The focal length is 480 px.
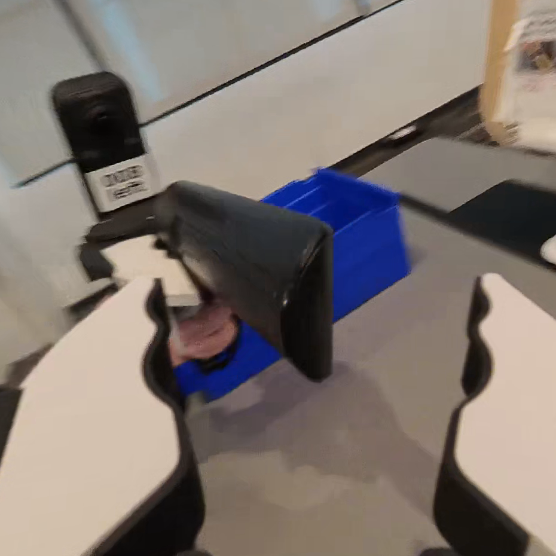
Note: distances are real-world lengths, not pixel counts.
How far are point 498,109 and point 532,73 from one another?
0.147 feet

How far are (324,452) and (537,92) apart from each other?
1.157ft

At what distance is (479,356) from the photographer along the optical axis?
0.304 ft

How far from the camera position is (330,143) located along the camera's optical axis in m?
3.16

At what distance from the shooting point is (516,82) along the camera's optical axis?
41.4 centimetres

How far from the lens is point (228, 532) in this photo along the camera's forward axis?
37.4 centimetres

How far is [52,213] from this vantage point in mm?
2847

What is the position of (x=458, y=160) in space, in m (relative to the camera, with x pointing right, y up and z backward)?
(0.297, 0.186, -0.754)

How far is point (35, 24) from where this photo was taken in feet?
8.54

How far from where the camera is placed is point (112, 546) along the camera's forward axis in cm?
6.4

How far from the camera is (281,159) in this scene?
3106 millimetres

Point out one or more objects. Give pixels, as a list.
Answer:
- blue bin (345, 221)

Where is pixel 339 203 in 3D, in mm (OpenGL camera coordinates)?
(91, 99, -653)
